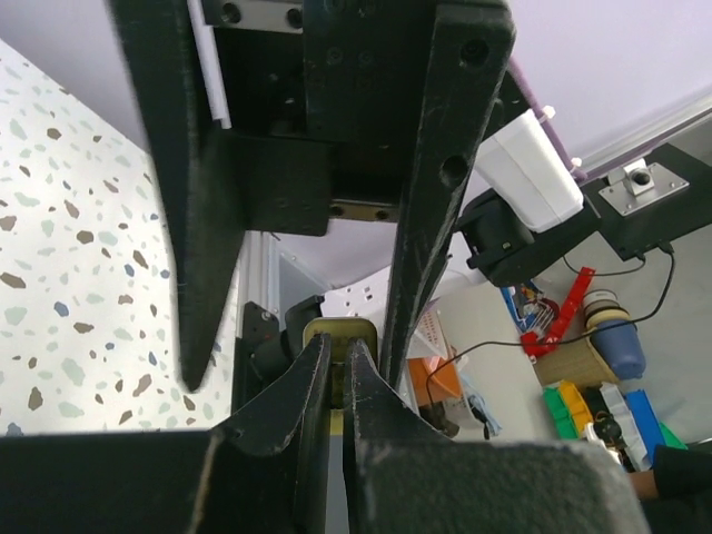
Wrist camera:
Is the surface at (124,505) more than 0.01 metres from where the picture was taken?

yes

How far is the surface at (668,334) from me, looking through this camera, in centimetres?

~228.8 centimetres

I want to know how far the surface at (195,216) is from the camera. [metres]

~0.137 metres

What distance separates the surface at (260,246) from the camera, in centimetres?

~78.1 centimetres

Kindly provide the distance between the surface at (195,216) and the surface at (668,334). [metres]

~2.752 metres

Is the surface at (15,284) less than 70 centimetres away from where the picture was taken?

yes

